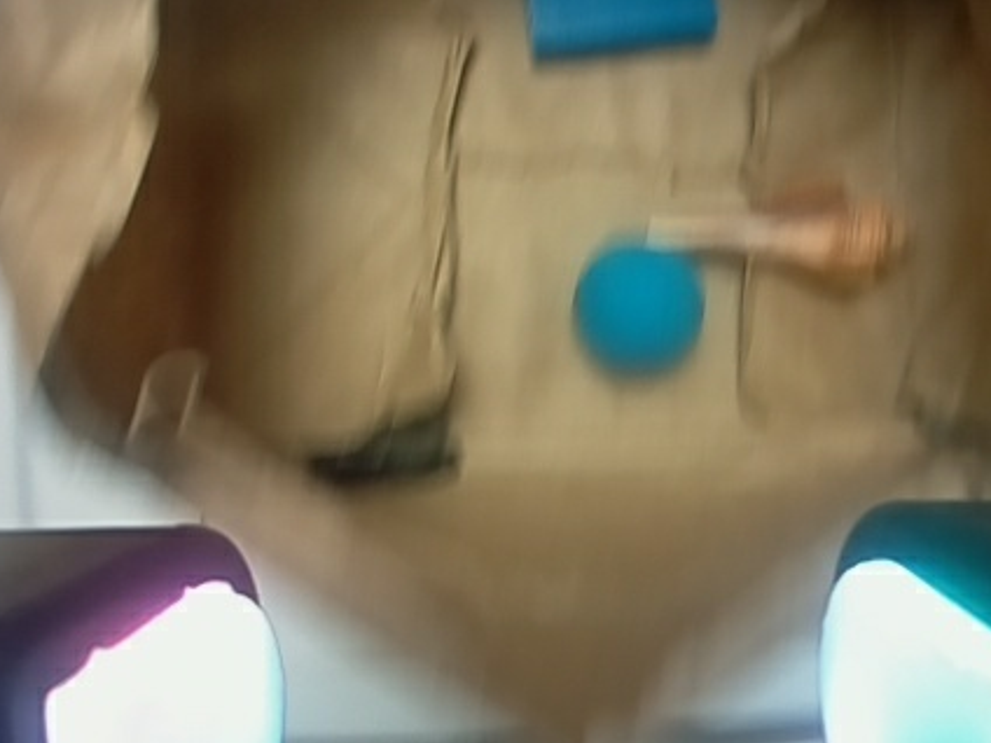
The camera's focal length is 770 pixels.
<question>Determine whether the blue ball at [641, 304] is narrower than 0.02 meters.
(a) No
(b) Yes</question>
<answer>(a)</answer>
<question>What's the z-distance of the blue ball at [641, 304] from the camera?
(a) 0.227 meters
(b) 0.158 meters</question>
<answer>(a)</answer>
